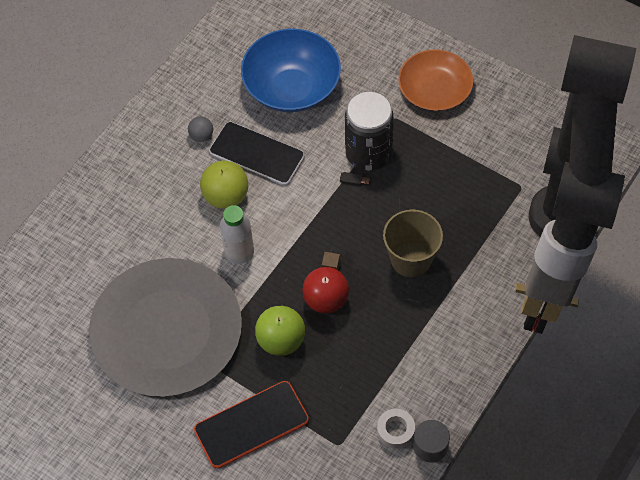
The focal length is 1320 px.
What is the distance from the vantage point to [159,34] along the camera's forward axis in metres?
3.131

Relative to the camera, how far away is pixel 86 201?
7.123 ft

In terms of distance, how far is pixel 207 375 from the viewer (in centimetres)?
199.6

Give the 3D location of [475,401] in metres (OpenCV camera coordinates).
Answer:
(0.234, 0.243, 1.983)

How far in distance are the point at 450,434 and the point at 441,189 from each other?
425mm

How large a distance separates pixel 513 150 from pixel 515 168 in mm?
35

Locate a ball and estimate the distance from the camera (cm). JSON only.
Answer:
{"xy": [200, 129], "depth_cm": 218.8}

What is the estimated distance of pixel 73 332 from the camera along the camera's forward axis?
2.056 m

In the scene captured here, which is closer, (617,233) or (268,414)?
(268,414)

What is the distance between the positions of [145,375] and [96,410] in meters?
0.090

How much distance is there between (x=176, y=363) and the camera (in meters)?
2.021

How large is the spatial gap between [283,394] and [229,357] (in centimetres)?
10.1

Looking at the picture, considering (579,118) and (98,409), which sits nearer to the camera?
(579,118)

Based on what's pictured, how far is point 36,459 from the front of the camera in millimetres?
1956

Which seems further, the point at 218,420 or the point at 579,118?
the point at 218,420

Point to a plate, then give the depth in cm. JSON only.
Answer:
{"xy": [165, 327], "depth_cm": 205.1}

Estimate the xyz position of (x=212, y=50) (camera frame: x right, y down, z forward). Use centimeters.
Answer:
(-18.8, -33.2, 231.5)

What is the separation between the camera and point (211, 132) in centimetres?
220.1

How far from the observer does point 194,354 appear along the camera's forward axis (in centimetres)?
202.7
